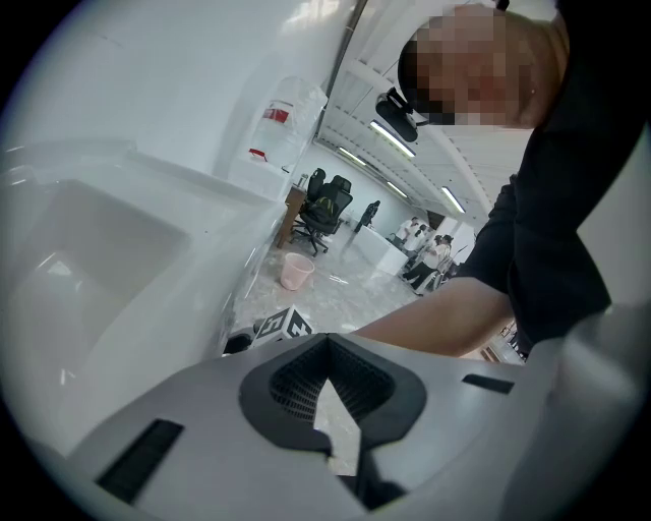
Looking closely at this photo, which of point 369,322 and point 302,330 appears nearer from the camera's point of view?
point 302,330

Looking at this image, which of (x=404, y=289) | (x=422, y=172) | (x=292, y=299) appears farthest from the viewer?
(x=422, y=172)

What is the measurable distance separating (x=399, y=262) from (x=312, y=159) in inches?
186.79

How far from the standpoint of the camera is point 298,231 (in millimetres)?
2493

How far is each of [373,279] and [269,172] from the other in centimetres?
254.5

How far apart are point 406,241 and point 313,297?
401.8cm

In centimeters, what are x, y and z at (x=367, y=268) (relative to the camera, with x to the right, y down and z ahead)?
(87.9, 14.3, 315.0)

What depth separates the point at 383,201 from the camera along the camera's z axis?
5450mm

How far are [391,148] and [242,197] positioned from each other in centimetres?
493.6

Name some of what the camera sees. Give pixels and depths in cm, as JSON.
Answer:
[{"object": "pink bucket", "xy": [296, 270], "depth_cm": 121.2}]

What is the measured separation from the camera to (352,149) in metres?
4.803

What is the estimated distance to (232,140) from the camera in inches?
27.36

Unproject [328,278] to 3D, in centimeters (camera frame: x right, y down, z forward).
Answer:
(3.0, 21.5, 192.9)

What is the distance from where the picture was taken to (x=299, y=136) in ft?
2.125

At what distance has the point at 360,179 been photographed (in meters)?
5.283

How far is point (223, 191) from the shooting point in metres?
0.269

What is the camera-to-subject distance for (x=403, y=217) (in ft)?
18.386

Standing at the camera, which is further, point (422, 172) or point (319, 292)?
point (422, 172)
